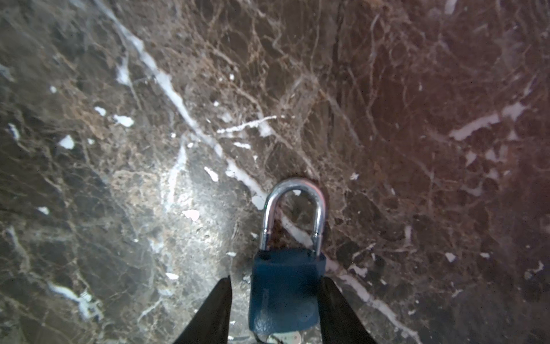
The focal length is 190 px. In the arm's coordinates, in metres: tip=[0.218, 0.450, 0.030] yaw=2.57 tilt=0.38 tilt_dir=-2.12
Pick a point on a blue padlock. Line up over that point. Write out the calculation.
Blue padlock: at (286, 289)
Spot straight below the gripper: (270, 288)
Offset right in the image: about 0.007 m
Offset up in the image: about 0.001 m
Image right, in the arm's axes = (cos(yaw), sin(yaw)) = (cos(2.57), sin(2.57)) = (-0.841, 0.541)
Image up, in the arm's axes = (-sin(yaw), cos(yaw)) = (-0.541, -0.841)
Move = offset right * image right + offset up * image up = 0.007 * (-0.841, 0.541) + 0.001 * (-0.541, -0.841) = (-0.006, 0.003) m
New position = tip + move = (0.218, 0.450) + (-0.006, 0.003) = (0.212, 0.453) m
Length of the move = sqrt((-0.006)^2 + 0.003^2) = 0.007 m
Already lined up (within 0.02 m)? 0.007 < 0.02, so yes
